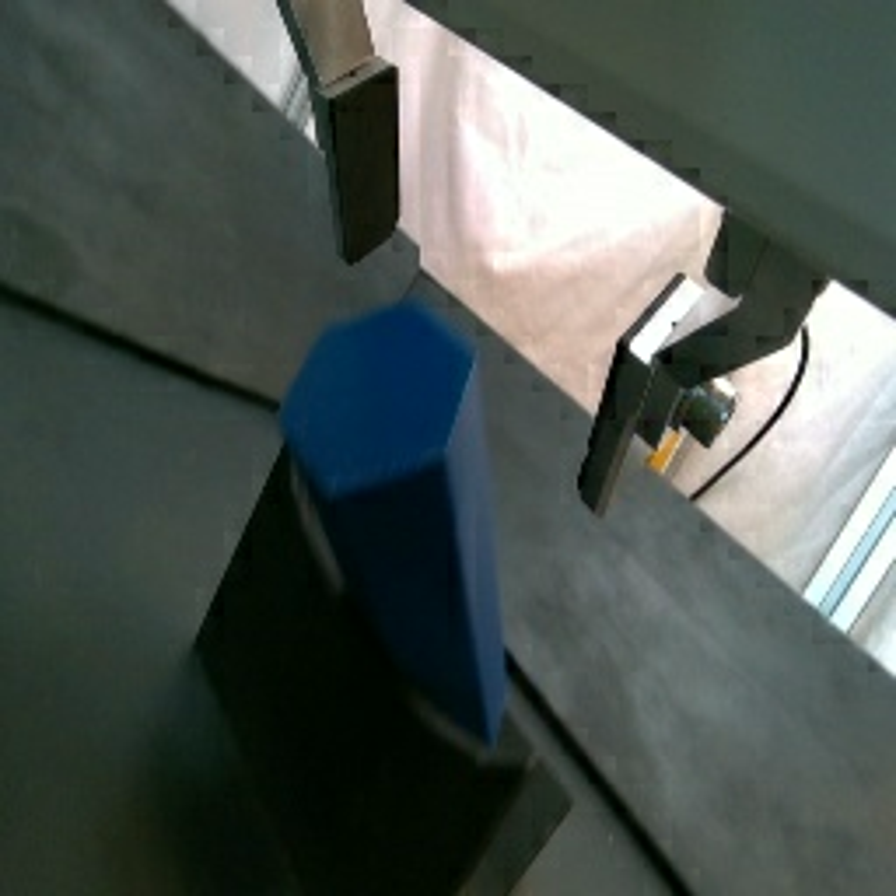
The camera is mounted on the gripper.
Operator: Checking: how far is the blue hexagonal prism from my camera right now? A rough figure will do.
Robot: About 13 centimetres from the camera.
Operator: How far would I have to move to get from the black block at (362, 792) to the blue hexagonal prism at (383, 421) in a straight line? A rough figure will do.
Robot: Close to 9 centimetres.
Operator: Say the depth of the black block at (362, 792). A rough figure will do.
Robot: It's roughly 16 centimetres from the lens.
